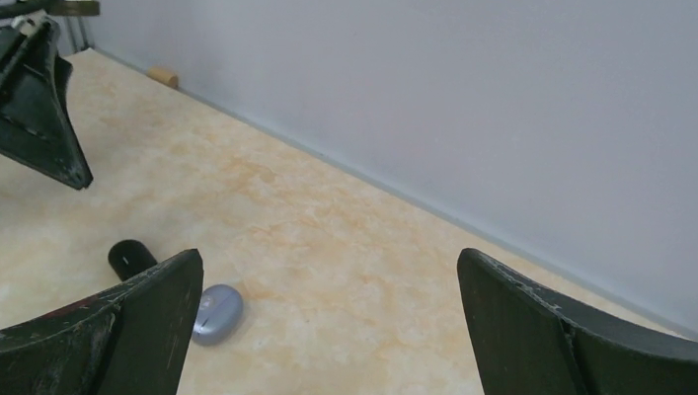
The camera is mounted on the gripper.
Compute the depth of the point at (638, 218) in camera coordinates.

About 513 mm.

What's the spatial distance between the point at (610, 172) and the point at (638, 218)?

About 71 mm.

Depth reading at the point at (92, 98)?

About 669 mm.

